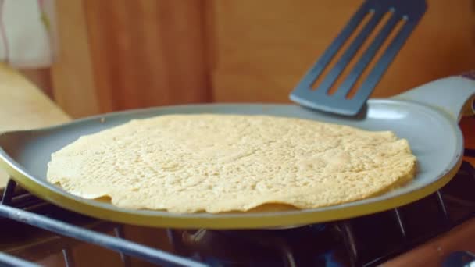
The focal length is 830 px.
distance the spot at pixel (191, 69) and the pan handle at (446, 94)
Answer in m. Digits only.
0.303
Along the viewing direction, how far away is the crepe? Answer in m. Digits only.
0.444
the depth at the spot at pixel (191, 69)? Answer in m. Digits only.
0.754
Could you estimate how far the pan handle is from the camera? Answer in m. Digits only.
0.506
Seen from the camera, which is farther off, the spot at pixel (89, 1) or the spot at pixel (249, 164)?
spot at pixel (89, 1)
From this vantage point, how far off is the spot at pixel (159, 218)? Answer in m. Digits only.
0.376
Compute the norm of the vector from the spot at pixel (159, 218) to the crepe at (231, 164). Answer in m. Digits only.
0.078
